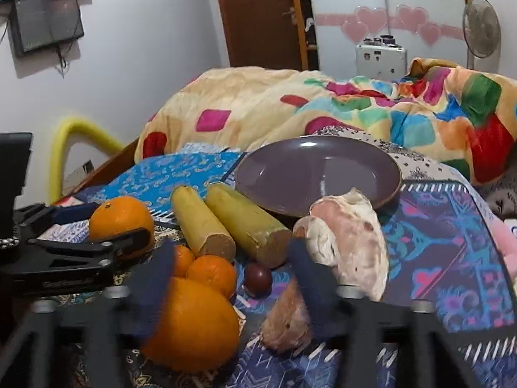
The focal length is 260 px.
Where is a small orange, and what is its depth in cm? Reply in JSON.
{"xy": [212, 271], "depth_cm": 16.5}
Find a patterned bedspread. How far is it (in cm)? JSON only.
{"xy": [434, 98], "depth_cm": 61.2}
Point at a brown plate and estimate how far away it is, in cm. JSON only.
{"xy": [285, 176], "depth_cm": 30.7}
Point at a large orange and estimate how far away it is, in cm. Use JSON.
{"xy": [198, 331], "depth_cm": 9.6}
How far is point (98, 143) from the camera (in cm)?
131.6
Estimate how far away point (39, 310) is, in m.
0.058
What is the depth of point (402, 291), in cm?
14.4
